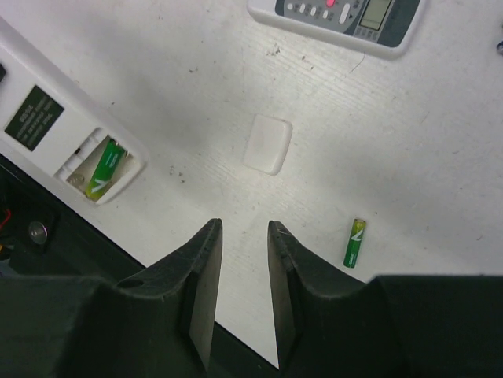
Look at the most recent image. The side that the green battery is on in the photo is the right.
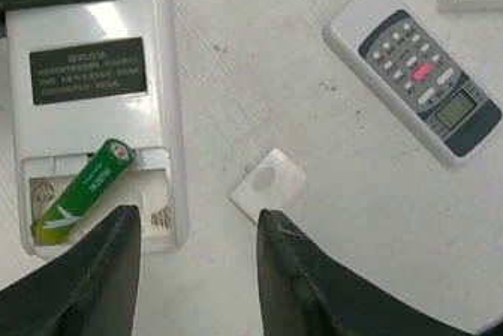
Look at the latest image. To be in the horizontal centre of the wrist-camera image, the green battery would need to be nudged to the right.
